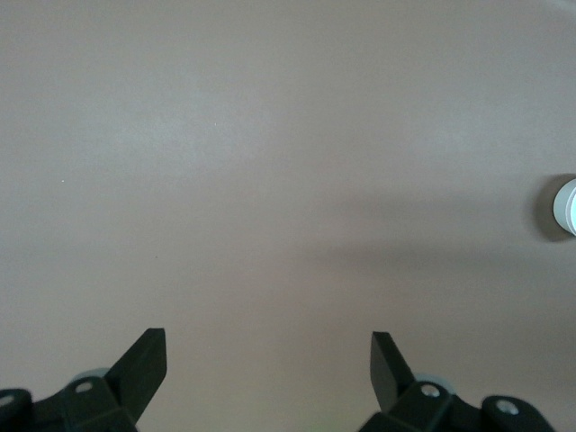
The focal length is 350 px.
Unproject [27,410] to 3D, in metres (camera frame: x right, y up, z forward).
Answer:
(-0.075, -0.054, 0.098)

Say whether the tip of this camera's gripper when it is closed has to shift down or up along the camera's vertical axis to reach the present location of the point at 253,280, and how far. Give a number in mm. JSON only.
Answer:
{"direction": "down", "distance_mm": 46}

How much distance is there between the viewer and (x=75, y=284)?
626mm

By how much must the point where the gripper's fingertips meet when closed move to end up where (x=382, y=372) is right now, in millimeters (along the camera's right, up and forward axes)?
(45, 4, -32)

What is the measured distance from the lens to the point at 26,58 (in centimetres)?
56.9

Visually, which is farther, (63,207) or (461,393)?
(461,393)

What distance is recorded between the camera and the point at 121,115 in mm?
583

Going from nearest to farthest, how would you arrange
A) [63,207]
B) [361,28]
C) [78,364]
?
1. [361,28]
2. [63,207]
3. [78,364]

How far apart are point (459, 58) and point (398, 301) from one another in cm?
42.8

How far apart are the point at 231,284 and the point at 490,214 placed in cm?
47.6

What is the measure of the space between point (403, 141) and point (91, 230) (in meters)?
0.56

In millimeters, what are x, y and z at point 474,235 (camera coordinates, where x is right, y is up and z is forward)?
(326, -27, 615)

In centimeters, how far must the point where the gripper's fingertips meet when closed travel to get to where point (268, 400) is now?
57.2

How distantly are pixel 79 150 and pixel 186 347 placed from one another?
1.302ft

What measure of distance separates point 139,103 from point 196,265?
29.2 centimetres

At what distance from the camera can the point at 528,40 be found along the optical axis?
0.57 meters

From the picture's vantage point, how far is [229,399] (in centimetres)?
66.0

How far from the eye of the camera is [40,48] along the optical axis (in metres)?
0.57

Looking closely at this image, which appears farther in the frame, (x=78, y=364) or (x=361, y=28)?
(x=78, y=364)

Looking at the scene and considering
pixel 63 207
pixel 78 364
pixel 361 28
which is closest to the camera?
pixel 361 28

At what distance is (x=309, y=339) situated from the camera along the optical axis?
642 mm

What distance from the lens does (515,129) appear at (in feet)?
1.93

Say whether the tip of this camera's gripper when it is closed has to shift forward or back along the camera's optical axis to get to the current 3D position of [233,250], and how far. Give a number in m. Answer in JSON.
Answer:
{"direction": "forward", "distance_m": 0.454}

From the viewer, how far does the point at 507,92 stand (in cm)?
58.0

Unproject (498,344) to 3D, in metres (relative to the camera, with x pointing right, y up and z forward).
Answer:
(0.385, -0.231, 0.642)

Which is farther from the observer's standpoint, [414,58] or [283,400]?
[283,400]

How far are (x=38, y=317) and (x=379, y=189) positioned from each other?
660mm
